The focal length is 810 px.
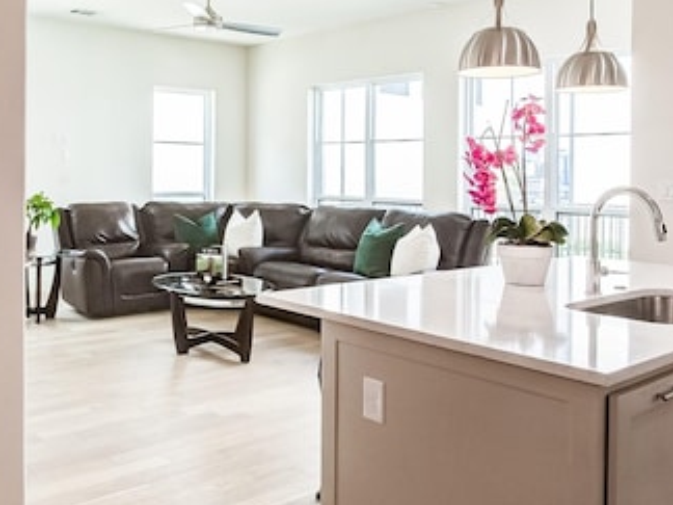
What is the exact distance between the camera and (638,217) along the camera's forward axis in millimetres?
4732

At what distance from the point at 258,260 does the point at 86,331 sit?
183cm

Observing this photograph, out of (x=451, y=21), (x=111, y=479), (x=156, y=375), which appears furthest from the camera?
(x=451, y=21)

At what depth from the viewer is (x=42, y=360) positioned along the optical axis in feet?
17.9

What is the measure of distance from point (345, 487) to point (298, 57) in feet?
24.3

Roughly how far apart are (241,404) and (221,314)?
2715 millimetres

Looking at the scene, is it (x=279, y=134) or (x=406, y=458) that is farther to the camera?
(x=279, y=134)

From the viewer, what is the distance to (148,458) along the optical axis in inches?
138

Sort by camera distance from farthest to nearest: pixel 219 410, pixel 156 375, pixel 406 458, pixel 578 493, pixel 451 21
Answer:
pixel 451 21 → pixel 156 375 → pixel 219 410 → pixel 406 458 → pixel 578 493

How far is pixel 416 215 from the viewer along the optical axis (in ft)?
23.1

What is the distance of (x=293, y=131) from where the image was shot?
360 inches

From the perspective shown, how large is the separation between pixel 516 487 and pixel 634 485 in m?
0.25

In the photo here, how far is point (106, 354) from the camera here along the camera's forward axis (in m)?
5.66

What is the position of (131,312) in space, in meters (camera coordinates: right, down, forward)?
(-1.88, 0.56, 7.31)

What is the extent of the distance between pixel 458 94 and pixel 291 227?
2.10 meters

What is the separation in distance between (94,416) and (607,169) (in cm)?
441

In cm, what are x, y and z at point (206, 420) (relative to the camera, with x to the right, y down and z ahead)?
(-68, 87, 410)

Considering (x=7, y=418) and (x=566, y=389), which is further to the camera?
(x=7, y=418)

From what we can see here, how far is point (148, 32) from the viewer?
8.83 meters

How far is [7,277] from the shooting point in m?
2.25

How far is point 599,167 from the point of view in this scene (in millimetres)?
6553

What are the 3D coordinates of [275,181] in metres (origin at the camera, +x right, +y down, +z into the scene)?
(-0.71, -0.80, 9.41)
